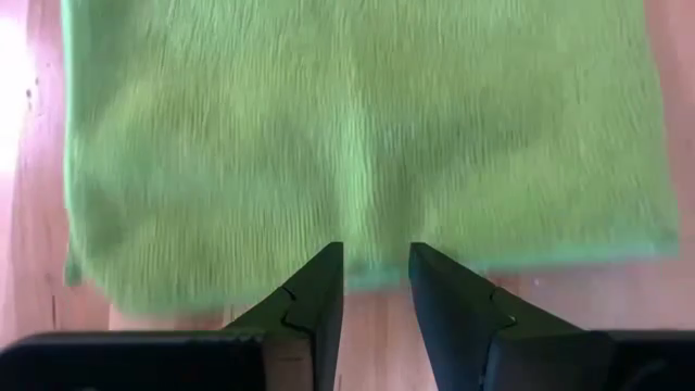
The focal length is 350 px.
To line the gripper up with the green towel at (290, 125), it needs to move 1.2 inches to the left.
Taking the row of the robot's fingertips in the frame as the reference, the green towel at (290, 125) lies above it.
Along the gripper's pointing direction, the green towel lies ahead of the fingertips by 0.9 inches.
